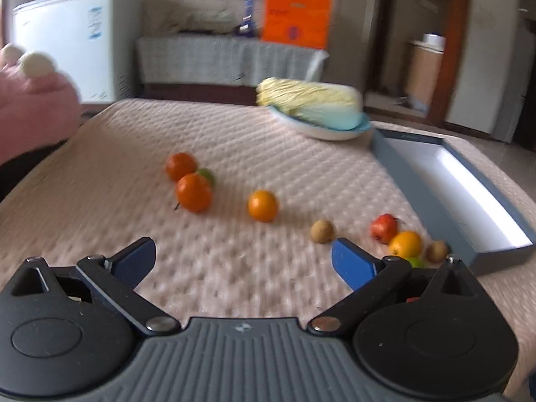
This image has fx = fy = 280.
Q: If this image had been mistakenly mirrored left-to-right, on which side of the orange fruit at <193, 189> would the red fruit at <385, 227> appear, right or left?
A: Left.
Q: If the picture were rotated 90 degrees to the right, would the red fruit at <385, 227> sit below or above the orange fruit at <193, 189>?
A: Below.
